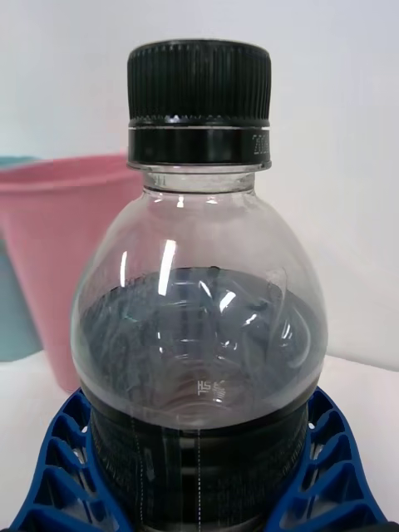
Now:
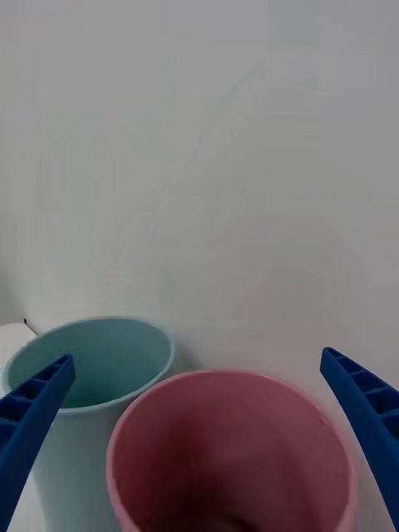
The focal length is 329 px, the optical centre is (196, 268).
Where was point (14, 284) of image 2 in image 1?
out of view
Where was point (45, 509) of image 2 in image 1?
out of view
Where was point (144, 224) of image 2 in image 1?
out of view
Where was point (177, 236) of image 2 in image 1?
[24, 62]
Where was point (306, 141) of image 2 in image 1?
out of view
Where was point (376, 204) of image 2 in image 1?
out of view
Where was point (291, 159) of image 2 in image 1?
out of view
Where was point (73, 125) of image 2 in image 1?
out of view
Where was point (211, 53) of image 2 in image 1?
out of view
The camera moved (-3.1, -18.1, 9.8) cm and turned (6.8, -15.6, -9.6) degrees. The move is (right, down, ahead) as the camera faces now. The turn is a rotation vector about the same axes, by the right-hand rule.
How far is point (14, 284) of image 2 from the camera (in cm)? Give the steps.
Same point in image 1: out of view, so can't triangulate
Estimated depth ≈ 80.1 cm
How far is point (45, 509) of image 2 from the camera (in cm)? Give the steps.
Same point in image 1: out of view, so can't triangulate
Estimated depth ≈ 32.0 cm
